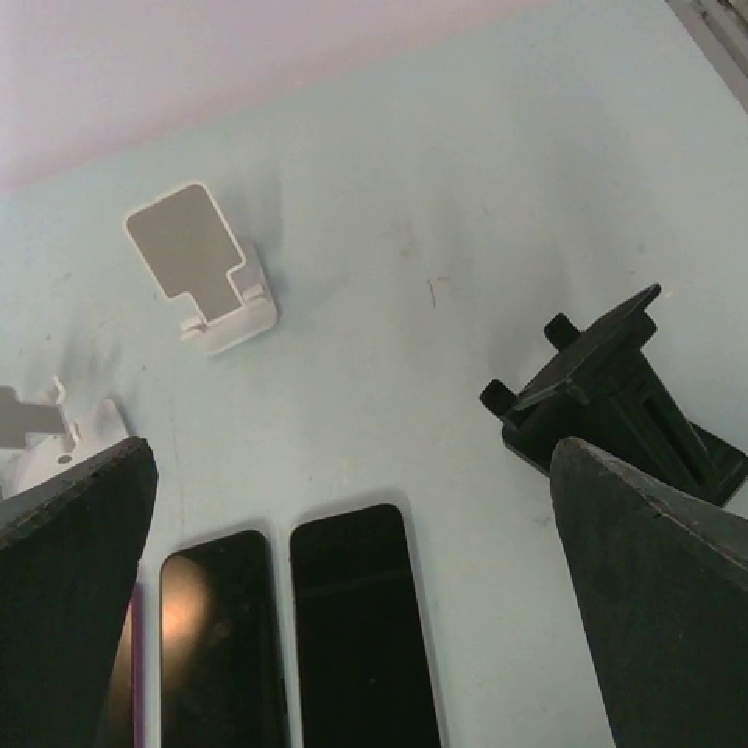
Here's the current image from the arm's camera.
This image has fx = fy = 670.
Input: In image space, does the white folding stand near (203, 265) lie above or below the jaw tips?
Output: In the picture, the white folding stand near (203, 265) is above the jaw tips.
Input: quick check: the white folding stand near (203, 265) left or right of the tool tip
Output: For the white folding stand near (203, 265), it's left.
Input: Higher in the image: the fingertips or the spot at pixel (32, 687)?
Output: In the image, the fingertips appear higher than the spot at pixel (32, 687).
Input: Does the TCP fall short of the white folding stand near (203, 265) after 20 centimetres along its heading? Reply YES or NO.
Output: YES.
